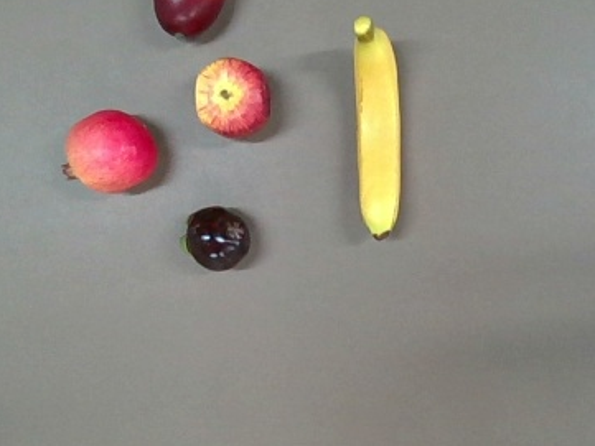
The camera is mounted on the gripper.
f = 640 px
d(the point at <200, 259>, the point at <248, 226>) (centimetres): 6.5
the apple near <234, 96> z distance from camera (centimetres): 57.3
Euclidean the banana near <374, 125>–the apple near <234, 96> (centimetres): 12.6
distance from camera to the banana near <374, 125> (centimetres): 57.5
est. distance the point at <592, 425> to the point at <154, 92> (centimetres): 54.9
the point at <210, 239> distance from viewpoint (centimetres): 59.3
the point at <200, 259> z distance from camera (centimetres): 59.9
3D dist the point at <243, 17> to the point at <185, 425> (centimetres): 41.2
